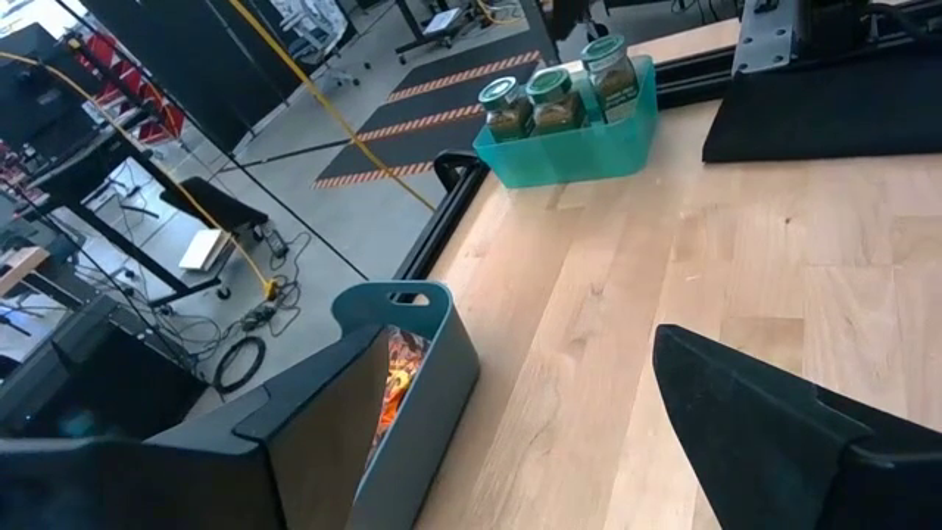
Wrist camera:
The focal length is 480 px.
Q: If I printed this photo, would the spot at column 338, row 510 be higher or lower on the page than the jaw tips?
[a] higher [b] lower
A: b
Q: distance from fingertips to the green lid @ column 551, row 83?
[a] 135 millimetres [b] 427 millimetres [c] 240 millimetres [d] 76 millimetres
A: b
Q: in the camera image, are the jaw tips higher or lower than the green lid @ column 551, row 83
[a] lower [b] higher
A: a
